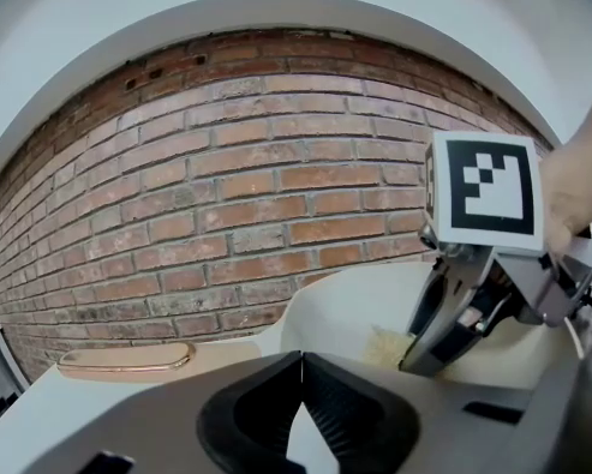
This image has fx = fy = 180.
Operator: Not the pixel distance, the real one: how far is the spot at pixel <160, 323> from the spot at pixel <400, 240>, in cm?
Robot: About 65.3 centimetres.
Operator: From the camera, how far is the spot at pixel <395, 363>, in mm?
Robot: About 125 millimetres.
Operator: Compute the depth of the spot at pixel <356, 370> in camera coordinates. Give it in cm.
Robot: About 7.2 centimetres.
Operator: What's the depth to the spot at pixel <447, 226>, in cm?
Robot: About 8.2 centimetres.
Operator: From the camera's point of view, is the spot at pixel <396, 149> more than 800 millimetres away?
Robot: No.
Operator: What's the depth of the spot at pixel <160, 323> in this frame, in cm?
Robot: About 36.6 centimetres.
